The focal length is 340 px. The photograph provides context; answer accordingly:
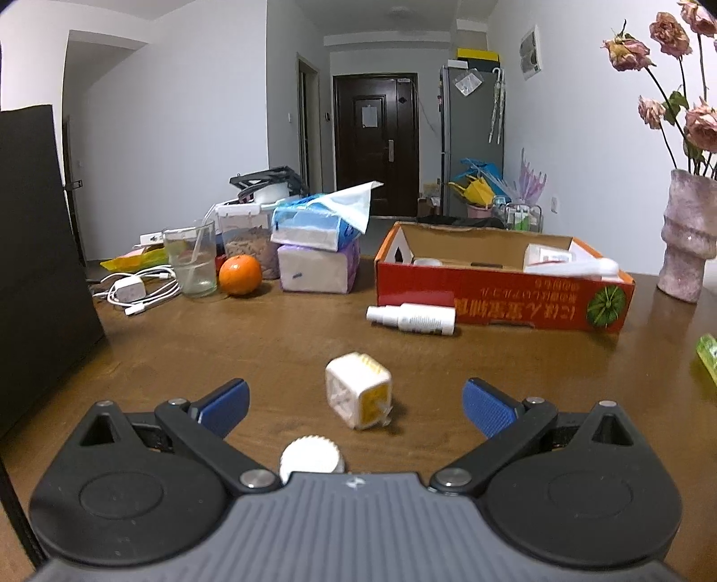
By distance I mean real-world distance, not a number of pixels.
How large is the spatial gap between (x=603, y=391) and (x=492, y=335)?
0.142 m

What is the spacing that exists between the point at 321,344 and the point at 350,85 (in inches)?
186.91

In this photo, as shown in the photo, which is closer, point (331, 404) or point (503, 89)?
point (331, 404)

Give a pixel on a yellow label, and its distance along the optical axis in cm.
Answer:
[374,402], 23.0 cm

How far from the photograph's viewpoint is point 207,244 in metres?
0.462

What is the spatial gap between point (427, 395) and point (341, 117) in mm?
4757

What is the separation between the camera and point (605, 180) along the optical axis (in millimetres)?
1054

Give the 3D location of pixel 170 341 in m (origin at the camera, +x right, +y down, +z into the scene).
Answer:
(-0.224, 0.051, 0.355)

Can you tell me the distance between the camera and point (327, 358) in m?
0.325

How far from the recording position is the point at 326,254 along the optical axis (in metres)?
0.446

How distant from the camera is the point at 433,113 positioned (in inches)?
158.01

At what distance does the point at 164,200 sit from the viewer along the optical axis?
2.732m

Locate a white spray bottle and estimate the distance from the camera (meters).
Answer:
(412, 318), 0.355 meters

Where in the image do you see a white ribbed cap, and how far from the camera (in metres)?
(312,461), 0.190 metres

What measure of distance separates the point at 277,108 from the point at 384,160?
2.161 meters

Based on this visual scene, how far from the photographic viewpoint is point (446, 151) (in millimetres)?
2687

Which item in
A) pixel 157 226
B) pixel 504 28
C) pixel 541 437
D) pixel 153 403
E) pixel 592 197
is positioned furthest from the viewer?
pixel 157 226

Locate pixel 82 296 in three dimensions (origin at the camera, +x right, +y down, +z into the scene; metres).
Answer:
(-0.349, -0.003, 0.320)

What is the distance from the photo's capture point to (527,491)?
0.050 metres

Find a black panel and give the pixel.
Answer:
(41,251)

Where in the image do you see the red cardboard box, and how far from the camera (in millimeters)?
(501, 300), 352 millimeters

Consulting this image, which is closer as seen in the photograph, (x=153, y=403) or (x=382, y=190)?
(x=153, y=403)

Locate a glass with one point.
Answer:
(192, 262)
